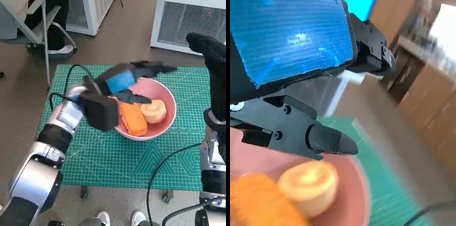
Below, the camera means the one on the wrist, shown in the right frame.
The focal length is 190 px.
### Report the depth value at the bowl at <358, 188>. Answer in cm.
23.5 cm

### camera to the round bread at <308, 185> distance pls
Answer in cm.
24.2 cm

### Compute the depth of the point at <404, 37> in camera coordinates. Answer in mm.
3048 mm

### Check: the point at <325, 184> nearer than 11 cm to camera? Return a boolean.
False

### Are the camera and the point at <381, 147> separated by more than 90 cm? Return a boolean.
True

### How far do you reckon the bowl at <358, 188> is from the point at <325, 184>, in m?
0.043 m

